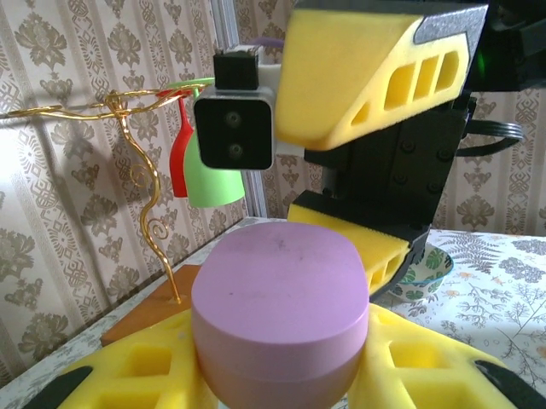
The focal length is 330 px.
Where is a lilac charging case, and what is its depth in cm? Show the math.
Pixel: (279, 291)
Endpoints: (192, 315), (368, 315)
Span in pixels = 368 − 192 = 176 px
Actual span ≈ 3.4 cm
Distance from the camera = focal length × actual span / span in pixels = 330 × 3.4 / 176 = 6.4 cm
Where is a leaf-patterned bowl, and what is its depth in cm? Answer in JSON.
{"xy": [415, 289], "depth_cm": 44.6}
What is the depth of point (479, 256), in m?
0.568
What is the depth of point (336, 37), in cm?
7.9
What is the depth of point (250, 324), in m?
0.060
